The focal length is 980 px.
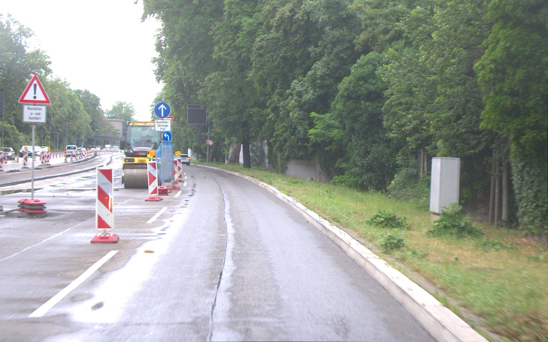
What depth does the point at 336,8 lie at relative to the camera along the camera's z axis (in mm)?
43669

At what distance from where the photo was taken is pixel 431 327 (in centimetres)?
849

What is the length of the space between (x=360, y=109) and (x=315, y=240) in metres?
17.7

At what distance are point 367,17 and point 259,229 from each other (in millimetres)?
25312

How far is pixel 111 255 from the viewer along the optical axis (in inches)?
567

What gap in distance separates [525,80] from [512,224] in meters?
6.77

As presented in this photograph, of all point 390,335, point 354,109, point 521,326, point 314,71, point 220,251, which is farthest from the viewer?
point 314,71

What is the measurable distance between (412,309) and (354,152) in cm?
3498

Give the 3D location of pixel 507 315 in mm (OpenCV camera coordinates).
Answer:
(1932, 1209, 8027)

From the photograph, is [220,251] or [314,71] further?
[314,71]

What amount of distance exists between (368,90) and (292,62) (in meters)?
17.3

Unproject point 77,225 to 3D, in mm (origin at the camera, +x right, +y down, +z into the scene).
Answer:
(-3894, 1160, 19571)

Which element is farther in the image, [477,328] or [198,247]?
[198,247]

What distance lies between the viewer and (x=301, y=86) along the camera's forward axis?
151 feet

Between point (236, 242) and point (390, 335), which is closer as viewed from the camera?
point (390, 335)

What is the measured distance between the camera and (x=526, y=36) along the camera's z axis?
15173 millimetres

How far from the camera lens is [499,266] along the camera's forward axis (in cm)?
1212

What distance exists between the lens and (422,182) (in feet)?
104

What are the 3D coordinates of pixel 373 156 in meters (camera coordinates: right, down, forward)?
(3.64, -0.38, 35.28)

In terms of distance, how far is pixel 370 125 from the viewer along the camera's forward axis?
34324 mm

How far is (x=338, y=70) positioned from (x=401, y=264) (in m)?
33.2

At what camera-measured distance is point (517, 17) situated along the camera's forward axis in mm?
16028

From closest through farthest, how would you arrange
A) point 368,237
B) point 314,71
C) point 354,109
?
point 368,237
point 354,109
point 314,71
